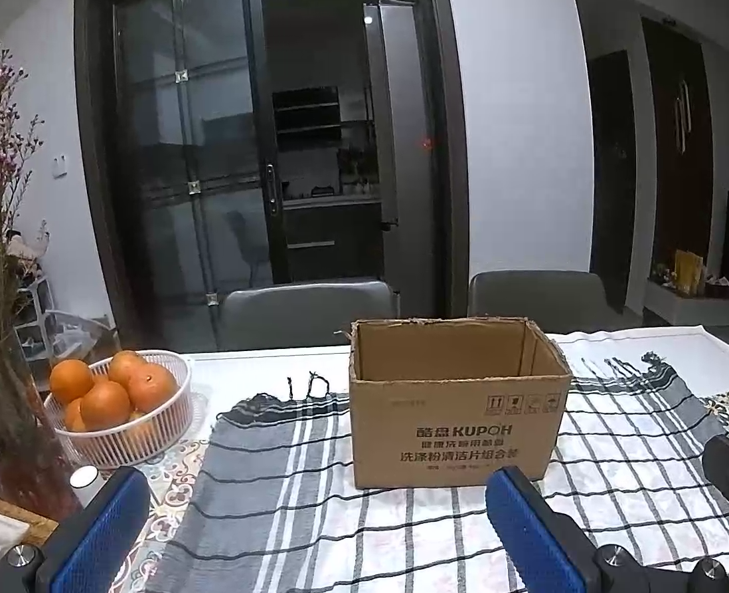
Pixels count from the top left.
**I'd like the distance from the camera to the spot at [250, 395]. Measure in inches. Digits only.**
25.0

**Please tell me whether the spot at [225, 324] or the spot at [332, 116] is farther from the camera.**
spot at [332, 116]

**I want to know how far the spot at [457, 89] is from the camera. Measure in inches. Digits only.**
54.9

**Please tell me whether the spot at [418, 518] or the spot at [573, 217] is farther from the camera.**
spot at [573, 217]

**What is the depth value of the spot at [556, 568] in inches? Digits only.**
2.6

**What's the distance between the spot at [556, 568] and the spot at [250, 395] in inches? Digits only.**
24.6

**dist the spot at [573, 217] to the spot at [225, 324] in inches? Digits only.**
57.4

